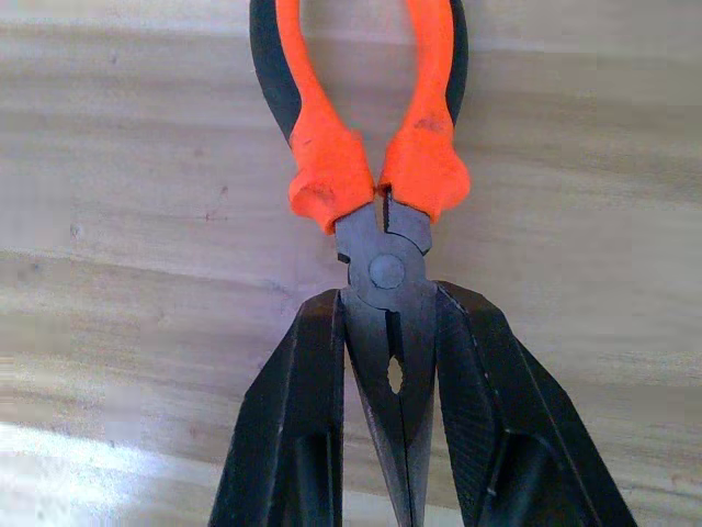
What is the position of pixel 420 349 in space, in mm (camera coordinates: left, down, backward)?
(-16, 18, -88)

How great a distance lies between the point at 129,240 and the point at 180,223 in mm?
18

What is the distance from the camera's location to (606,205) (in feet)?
0.399

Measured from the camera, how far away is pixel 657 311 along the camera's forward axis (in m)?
0.118

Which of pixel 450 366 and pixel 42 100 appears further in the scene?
pixel 42 100

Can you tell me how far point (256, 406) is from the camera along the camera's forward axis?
0.065 m

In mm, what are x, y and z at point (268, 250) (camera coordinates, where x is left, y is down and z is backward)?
(23, -3, -128)

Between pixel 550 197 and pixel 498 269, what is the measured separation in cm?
2.6

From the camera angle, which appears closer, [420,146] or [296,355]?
[296,355]

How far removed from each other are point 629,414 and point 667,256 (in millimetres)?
45

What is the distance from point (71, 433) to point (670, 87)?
20.6cm

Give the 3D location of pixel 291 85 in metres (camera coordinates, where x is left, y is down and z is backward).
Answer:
(0.012, -0.041, -0.099)

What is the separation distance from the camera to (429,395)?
0.087 meters

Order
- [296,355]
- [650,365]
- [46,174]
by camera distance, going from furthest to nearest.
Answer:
[46,174] → [650,365] → [296,355]

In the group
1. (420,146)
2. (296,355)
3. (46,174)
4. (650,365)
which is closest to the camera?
(296,355)

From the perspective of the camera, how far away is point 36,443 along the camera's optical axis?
13.4 centimetres

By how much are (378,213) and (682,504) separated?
4.52 inches

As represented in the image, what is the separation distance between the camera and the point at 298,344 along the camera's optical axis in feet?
0.240

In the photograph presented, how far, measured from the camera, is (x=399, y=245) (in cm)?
9.2

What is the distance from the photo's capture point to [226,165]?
0.132m

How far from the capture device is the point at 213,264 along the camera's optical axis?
0.131 meters

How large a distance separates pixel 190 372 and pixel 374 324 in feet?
0.227

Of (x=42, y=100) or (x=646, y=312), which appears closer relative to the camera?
(x=646, y=312)
